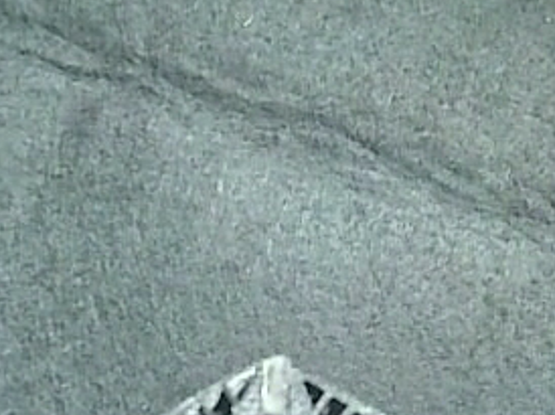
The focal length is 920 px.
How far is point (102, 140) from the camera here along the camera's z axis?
18.1cm

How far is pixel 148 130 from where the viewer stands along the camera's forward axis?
183mm

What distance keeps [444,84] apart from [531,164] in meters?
0.026

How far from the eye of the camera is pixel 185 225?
17.3 cm

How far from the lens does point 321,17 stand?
0.200 metres

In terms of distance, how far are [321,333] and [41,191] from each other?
58 mm

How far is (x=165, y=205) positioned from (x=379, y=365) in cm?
5.0

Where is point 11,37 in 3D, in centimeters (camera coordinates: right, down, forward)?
(-5.3, -3.4, 19.1)

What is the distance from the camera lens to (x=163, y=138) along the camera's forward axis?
182mm

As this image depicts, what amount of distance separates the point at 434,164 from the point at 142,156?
58mm

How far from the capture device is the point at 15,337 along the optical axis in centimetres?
16.2

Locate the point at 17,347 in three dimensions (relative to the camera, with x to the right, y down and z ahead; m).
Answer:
(-0.044, 0.024, 0.162)

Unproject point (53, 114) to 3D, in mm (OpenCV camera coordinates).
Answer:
(-43, -18, 183)

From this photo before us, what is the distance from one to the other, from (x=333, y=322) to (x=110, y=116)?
0.196ft

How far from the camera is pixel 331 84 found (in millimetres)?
193

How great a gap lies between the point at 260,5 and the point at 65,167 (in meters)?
0.055

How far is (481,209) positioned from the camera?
0.181 metres

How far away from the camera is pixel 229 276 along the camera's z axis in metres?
0.170
